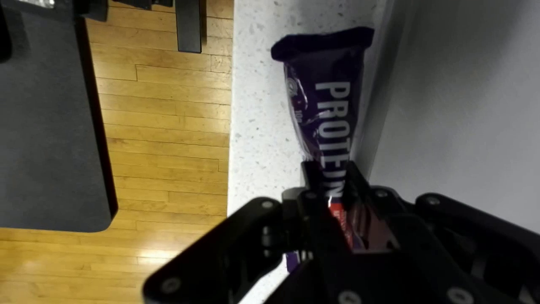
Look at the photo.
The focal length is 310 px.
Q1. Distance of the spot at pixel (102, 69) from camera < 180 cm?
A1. Yes

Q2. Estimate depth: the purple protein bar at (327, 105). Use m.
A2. Roughly 0.140 m from the viewpoint.

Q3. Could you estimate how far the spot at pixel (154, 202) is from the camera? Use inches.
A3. Estimated at 52.8 in.

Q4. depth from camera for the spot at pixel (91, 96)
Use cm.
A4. Somewhere near 21.6 cm.

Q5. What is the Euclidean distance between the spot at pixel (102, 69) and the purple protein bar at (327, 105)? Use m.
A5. Somewhere around 1.133 m.

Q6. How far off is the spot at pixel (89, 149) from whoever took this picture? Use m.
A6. Estimated at 0.234 m.

